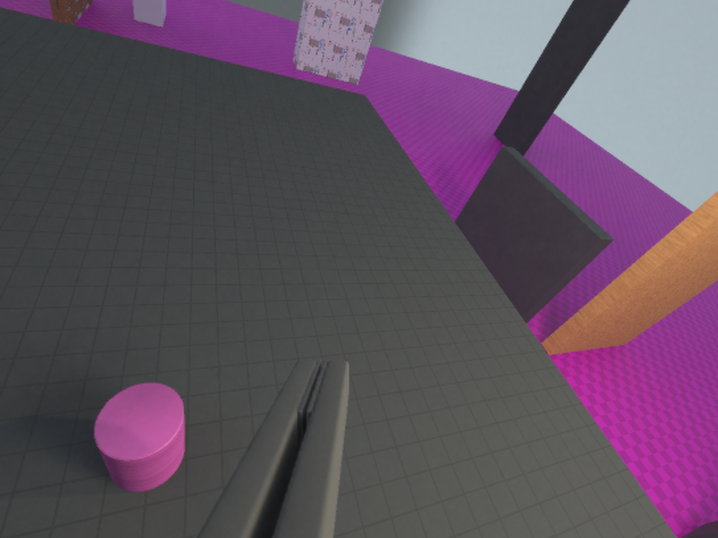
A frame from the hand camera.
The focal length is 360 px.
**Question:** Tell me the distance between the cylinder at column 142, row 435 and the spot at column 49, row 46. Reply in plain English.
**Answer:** It comes to 19.4 inches.

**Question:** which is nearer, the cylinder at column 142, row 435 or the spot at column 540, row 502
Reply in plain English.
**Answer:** Should be the cylinder at column 142, row 435.

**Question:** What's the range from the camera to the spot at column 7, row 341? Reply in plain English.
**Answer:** Its depth is about 7.1 inches.

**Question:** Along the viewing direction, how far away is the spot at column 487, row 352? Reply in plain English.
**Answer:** Roughly 11.2 inches from the viewpoint.

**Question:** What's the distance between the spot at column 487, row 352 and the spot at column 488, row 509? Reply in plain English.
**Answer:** 4.4 inches or so.

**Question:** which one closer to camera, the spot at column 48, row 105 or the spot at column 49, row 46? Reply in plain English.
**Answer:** The spot at column 48, row 105 is nearer.

